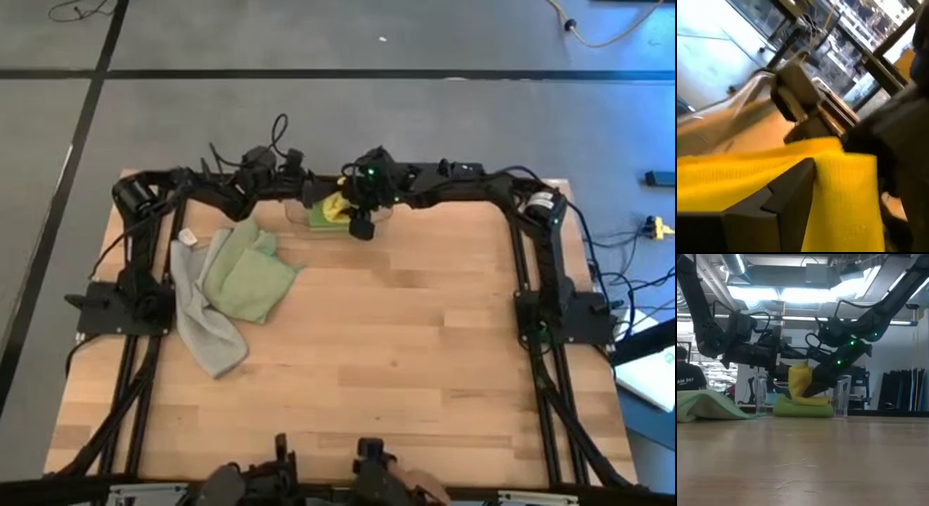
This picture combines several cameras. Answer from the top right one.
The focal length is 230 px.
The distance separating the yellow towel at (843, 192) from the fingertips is 17mm.
